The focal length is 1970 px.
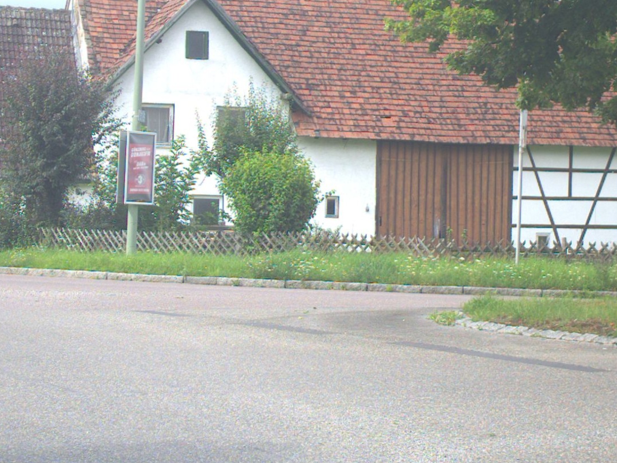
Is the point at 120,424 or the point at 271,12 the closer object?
the point at 120,424

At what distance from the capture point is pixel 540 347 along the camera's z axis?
59.4ft

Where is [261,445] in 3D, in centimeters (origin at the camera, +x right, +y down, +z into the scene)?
(-27, 122, 1131)

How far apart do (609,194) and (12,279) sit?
3372 centimetres

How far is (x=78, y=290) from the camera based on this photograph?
26.7 meters

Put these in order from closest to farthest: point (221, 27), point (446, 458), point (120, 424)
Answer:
point (446, 458) → point (120, 424) → point (221, 27)

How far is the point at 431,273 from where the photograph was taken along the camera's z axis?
99.5ft

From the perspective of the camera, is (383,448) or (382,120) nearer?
(383,448)

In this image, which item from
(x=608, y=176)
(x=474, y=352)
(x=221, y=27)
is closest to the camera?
(x=474, y=352)

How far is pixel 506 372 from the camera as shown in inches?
619

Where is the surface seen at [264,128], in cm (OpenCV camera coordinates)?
(-103, -240, 4615)

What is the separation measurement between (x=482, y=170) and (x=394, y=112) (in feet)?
10.7

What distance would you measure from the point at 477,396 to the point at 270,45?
43.4 meters

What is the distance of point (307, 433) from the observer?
11.9 metres

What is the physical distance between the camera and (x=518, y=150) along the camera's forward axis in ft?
196

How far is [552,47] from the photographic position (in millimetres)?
21831

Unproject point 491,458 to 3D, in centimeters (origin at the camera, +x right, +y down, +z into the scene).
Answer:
(101, 124, 1093)

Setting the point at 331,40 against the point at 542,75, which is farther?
the point at 331,40

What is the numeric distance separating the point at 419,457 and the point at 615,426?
75.8 inches

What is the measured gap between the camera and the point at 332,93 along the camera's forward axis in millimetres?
58622

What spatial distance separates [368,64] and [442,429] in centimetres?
4819

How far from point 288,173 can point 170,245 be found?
2.99m

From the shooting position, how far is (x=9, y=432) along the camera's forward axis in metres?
11.7
